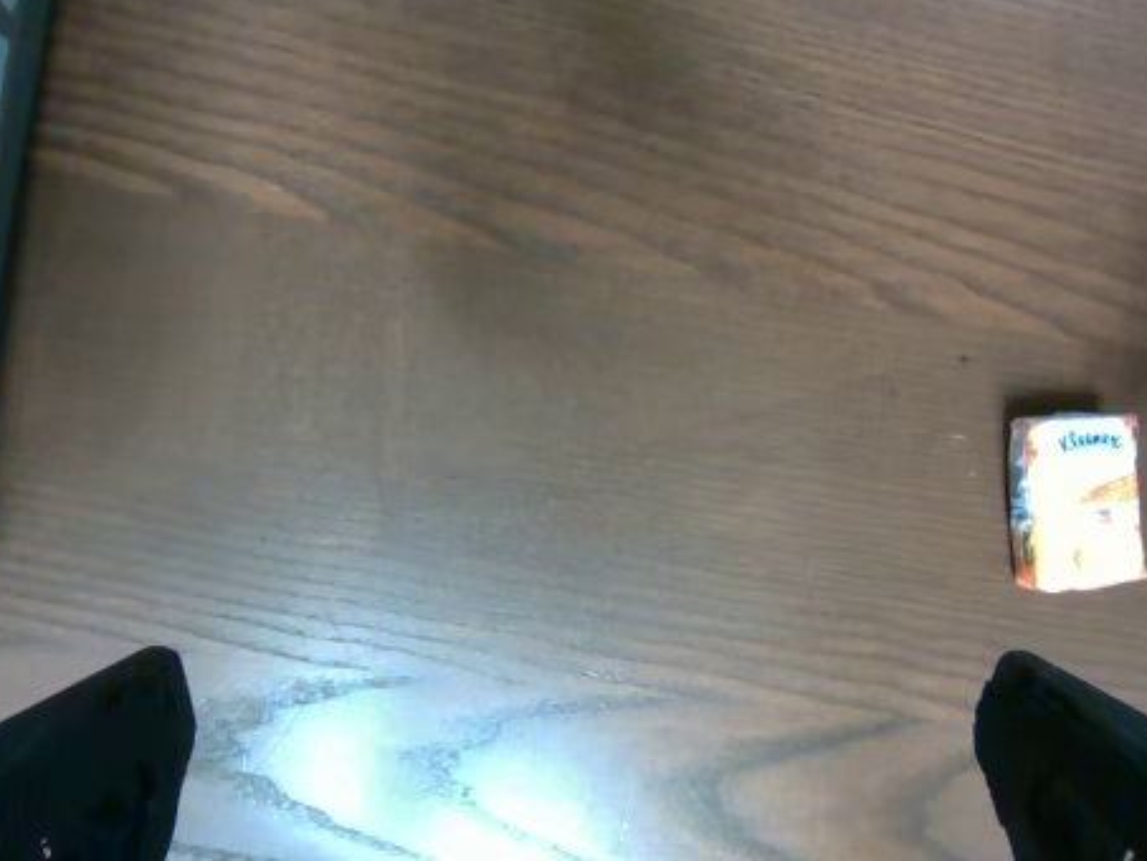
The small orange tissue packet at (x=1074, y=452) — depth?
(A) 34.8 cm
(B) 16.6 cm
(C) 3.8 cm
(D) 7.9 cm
A
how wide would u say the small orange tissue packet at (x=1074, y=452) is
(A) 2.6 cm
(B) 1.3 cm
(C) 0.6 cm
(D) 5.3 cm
D
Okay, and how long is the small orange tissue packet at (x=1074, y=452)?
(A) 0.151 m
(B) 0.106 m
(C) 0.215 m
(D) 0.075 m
D
